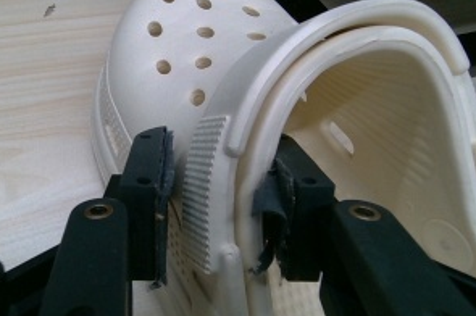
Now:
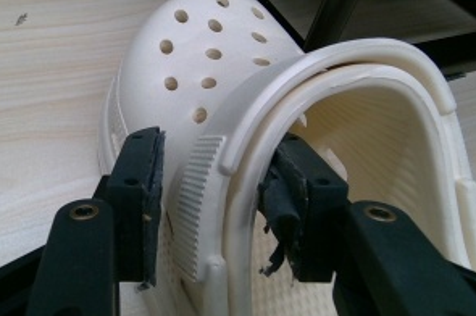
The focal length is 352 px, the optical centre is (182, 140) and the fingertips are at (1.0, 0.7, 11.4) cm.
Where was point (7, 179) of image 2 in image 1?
[38, 176]
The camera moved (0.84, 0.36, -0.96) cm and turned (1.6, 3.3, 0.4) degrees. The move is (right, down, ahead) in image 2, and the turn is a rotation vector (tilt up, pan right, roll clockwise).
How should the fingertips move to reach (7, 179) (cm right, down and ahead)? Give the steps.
Same point in image 1: (38, 176)
Lens distortion: small
With the camera's turn undone = (38, 176) rotated by (-1.6, -3.3, -0.4) degrees = (14, 188)
Parallax in y = 188 − 179 = 9 px, too small to triangulate
Depth ≈ 18.2 cm
Right of the camera = (x − centre x) × depth / focal length = (7 − 182) × 18.2 / 352 = -9.0 cm
Down from the camera = (y − centre y) × depth / focal length = (179 − 140) × 18.2 / 352 = 2.0 cm
From the fingertips = (right, down, depth) − fingertips = (-9.0, 2.0, 18.2) − (1.0, 0.7, 11.4) = (-10.0, 1.3, 6.8) cm
Is that point where the fingertips would close? no
